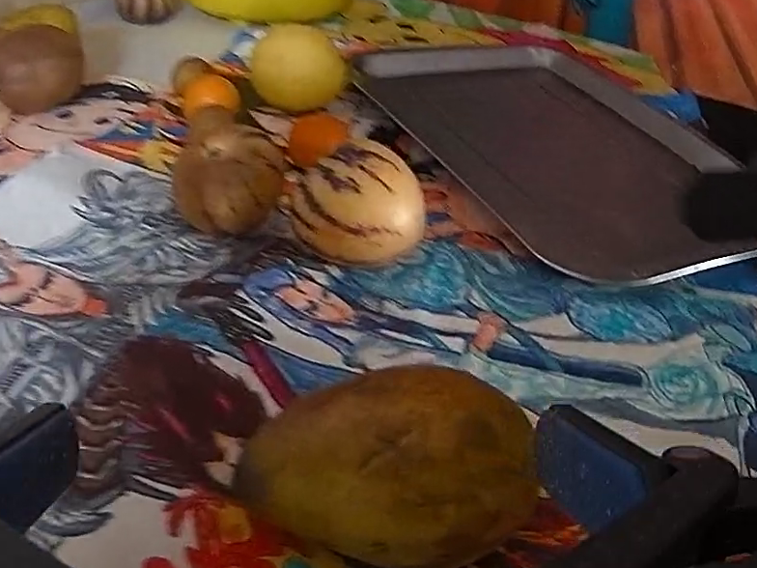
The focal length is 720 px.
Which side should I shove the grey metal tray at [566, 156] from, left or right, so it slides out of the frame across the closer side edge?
Left.
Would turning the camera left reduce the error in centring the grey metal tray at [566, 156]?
No.
